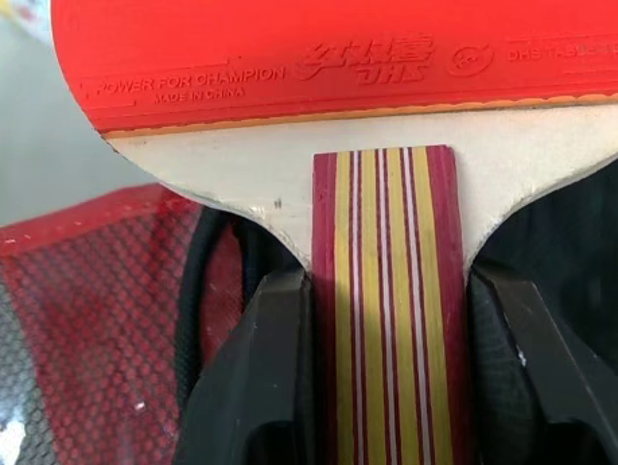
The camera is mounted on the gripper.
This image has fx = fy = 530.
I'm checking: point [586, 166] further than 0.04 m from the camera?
yes
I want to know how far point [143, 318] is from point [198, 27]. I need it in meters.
0.097
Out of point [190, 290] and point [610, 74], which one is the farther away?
point [190, 290]
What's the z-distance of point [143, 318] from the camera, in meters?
0.170
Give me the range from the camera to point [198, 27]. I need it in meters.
0.109
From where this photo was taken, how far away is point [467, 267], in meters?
0.082
